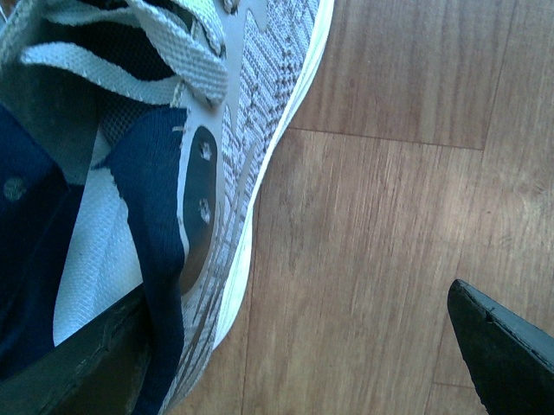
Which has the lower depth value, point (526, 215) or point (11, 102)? point (11, 102)
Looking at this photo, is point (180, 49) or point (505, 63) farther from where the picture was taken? point (505, 63)
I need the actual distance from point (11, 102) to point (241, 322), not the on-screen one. around 15.0 cm
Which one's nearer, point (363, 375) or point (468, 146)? point (468, 146)
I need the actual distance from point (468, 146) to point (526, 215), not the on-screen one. around 4.9 cm
